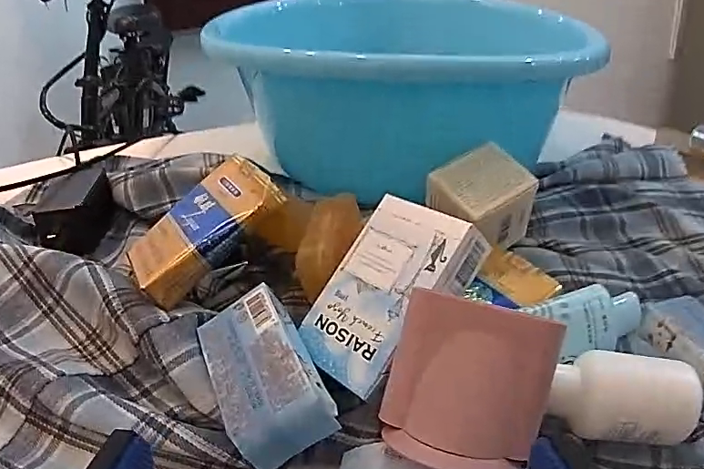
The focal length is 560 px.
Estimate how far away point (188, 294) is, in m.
0.28
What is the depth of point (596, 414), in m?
0.21
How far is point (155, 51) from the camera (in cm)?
174.2
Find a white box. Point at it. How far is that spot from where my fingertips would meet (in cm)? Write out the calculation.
Where the fingertips would meet: pixel (340, 431), depth ≈ 13.1 cm
White box: pixel (410, 248), depth ≈ 24.1 cm
Ahead = object depth - fingertip depth = 24.1 - 13.1 = 11.0 cm
Right of the fingertips ≈ 3.0 cm
Down from the fingertips ≈ -5.1 cm
Total distance = √(ahead² + right² + down²) = √(11.0² + 3.0² + (-5.1)²) = 12.5 cm
